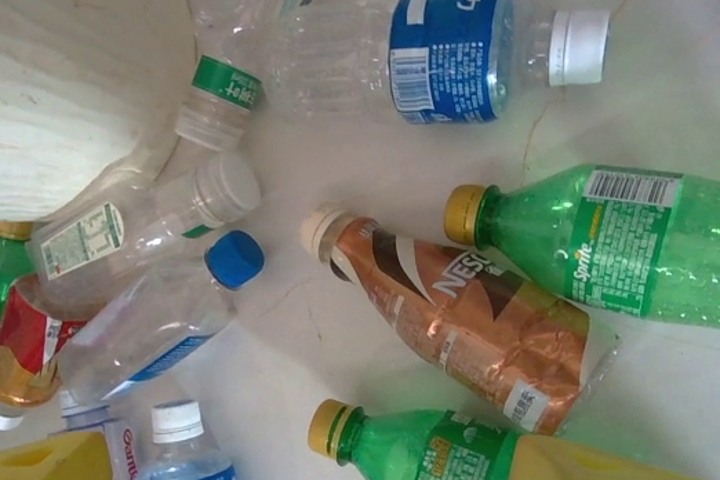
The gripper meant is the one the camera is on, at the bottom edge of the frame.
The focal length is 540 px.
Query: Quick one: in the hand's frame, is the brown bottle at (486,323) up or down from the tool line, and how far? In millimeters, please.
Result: Down 51 mm.
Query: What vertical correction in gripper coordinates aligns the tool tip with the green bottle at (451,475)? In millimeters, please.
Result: Down 115 mm.
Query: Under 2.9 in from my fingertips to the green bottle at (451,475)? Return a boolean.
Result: False
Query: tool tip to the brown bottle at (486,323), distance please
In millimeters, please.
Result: Roughly 153 mm.
